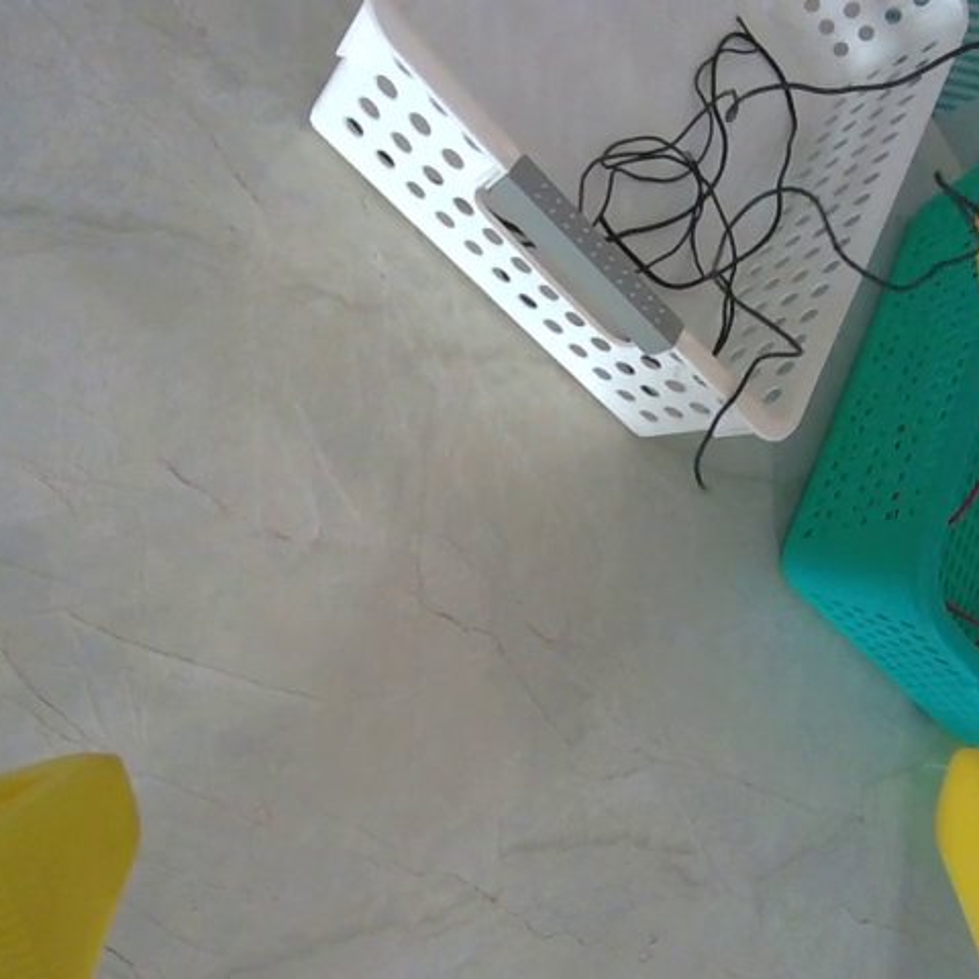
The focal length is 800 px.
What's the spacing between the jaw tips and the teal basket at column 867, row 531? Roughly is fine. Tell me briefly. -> Around 31 cm to the teal basket at column 867, row 531.
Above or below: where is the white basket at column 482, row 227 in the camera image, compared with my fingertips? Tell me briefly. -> The white basket at column 482, row 227 appears above the fingertips in the camera image.
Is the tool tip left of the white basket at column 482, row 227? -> no
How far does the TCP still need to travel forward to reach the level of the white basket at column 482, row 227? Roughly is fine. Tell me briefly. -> About 23 cm.
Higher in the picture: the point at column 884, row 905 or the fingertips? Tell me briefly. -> The fingertips are higher in the picture.
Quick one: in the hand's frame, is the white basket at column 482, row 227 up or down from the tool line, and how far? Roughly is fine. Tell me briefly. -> Target offset 3 cm up.
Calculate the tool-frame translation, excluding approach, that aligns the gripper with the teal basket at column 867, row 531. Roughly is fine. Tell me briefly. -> Shift 15 cm right and 10 cm down.
